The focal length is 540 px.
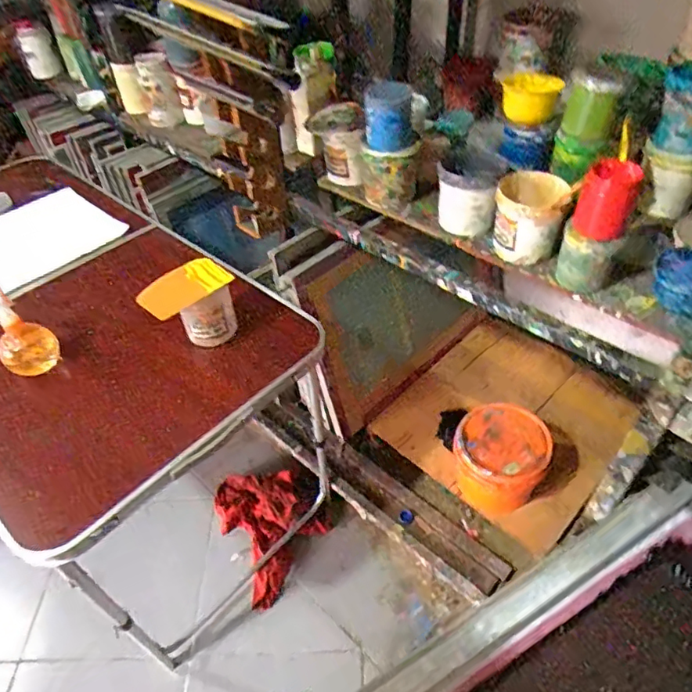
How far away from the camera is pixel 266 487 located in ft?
4.51

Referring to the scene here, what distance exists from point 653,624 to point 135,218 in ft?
3.79

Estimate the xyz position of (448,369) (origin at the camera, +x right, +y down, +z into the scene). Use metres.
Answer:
(0.314, 0.070, 1.648)

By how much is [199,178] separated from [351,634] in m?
1.18

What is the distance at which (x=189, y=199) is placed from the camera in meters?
1.43

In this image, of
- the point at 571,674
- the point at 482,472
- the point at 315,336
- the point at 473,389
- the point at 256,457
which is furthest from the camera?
the point at 473,389

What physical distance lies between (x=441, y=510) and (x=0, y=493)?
1.02 m

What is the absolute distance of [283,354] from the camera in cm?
110.2

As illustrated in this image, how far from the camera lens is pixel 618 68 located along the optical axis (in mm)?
974

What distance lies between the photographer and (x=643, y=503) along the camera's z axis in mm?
651

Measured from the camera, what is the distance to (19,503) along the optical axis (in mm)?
1229

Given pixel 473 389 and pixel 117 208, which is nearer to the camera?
pixel 117 208

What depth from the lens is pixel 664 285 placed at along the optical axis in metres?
0.87

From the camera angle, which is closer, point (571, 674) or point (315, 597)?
point (571, 674)

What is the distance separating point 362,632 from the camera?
1253 millimetres

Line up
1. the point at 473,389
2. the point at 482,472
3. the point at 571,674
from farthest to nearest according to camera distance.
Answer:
the point at 473,389
the point at 482,472
the point at 571,674

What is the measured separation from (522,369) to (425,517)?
0.53 metres

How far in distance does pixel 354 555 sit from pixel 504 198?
35.18 inches

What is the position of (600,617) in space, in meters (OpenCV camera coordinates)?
(0.280, 0.298, 0.594)

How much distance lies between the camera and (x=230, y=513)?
1.38 metres

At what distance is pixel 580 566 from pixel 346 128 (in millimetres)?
903

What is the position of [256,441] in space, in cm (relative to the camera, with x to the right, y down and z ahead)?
(-23.8, 25.2, 143.5)

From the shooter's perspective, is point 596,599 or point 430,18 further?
point 430,18
